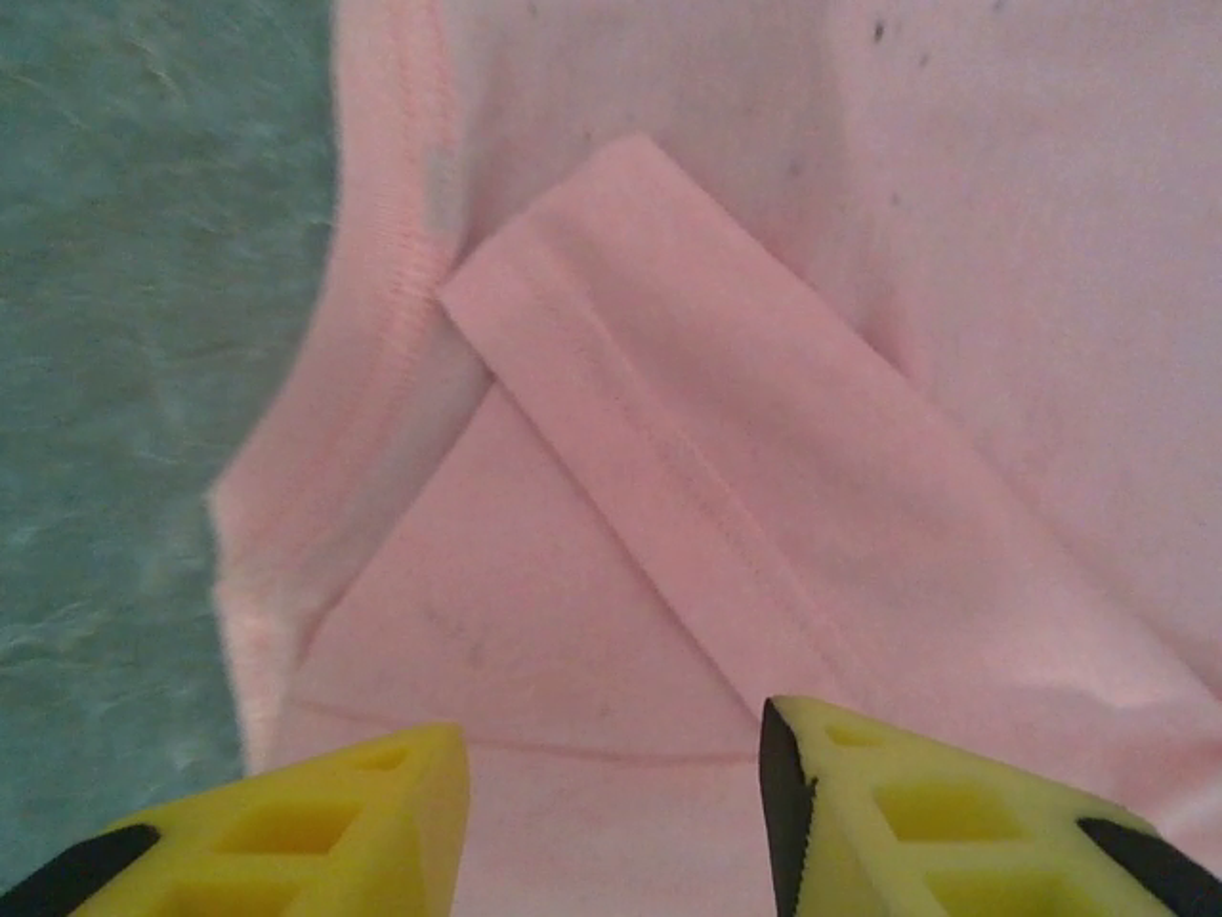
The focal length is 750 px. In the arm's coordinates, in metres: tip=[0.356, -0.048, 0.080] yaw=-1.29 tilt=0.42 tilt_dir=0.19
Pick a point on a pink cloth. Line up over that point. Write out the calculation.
Pink cloth: pixel (587, 486)
Spot straight below the gripper: (603, 615)
Offset right in the picture ≈ -0.002 m
Offset up in the picture ≈ 0.028 m
Picture right, in the arm's axes = (cos(yaw), sin(yaw)) = (cos(-1.29), sin(-1.29)) = (0.277, -0.961)
Picture up, in the arm's axes = (-sin(yaw), cos(yaw)) = (0.961, 0.277)
Move = offset right * picture right + offset up * picture up = -0.002 * (0.277, -0.961) + 0.028 * (0.961, 0.277) = (0.026, 0.010) m
Target = tip + move = (0.356, -0.048) + (0.026, 0.010) = (0.382, -0.038) m
Length of the move = sqrt(0.026^2 + 0.010^2) = 0.028 m
Already lined up (within 0.02 m)? 0.028 >= 0.02, so no
